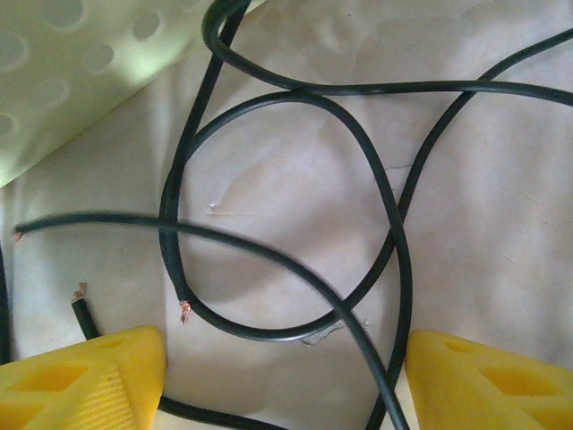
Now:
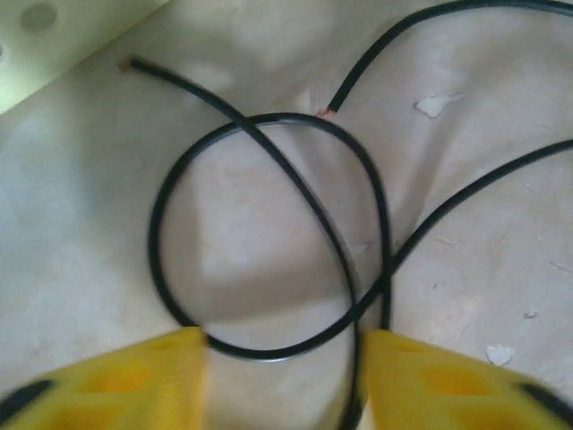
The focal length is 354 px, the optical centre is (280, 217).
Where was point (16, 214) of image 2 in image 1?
out of view
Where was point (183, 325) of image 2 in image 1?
on the gripper
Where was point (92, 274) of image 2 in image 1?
hidden
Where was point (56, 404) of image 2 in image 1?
on the gripper
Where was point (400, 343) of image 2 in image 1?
on the gripper
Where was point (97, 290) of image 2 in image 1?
hidden
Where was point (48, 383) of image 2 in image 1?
on the gripper
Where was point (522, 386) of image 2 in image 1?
on the gripper
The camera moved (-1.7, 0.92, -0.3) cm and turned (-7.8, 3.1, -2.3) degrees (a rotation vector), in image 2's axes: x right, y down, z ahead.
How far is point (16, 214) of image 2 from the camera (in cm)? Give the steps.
In image 1: out of view, so can't triangulate
Depth by eye: about 9.6 cm
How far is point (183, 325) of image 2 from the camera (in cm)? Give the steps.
In image 1: it moves with the camera, so can't triangulate
Depth by eye: about 9.7 cm
